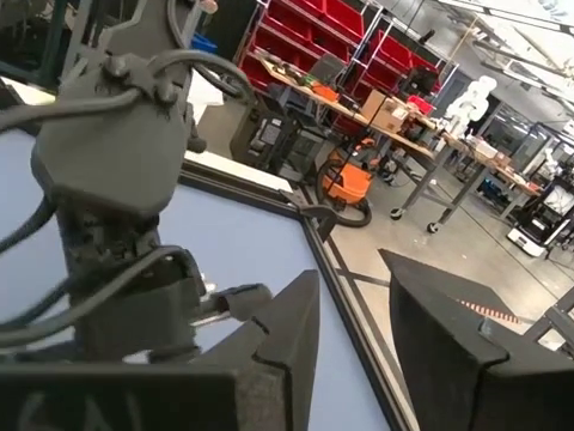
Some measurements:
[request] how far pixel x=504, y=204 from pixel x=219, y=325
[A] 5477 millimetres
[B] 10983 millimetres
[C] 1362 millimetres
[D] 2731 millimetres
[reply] A
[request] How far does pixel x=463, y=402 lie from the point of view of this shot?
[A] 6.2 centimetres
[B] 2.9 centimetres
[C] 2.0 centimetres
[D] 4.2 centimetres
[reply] A
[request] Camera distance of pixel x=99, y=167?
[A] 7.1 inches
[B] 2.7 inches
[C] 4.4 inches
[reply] A
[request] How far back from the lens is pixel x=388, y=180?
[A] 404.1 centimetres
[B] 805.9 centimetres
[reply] A
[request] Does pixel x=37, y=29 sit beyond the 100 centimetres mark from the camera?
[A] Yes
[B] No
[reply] A
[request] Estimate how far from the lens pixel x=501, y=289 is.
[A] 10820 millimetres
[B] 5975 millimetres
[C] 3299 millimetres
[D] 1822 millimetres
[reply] C
